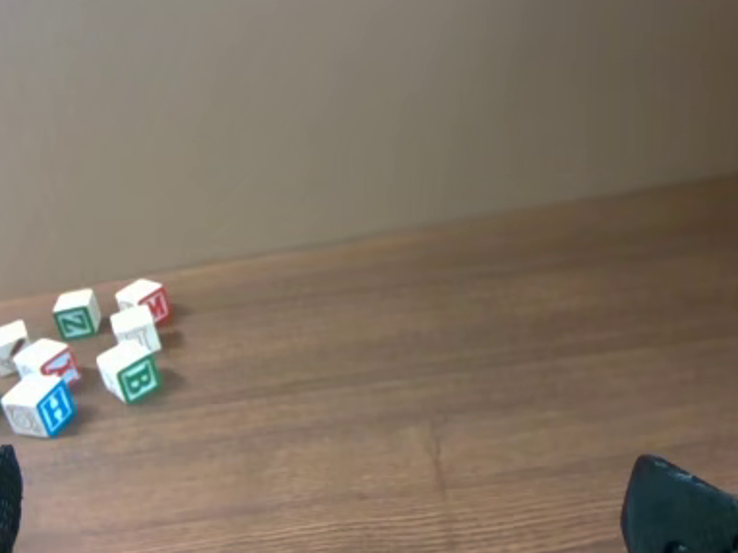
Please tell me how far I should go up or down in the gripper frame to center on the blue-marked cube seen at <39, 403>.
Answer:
Down 19.0 cm.
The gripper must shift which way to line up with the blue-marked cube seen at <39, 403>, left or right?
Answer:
Left.
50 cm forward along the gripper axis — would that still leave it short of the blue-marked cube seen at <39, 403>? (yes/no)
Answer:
No.
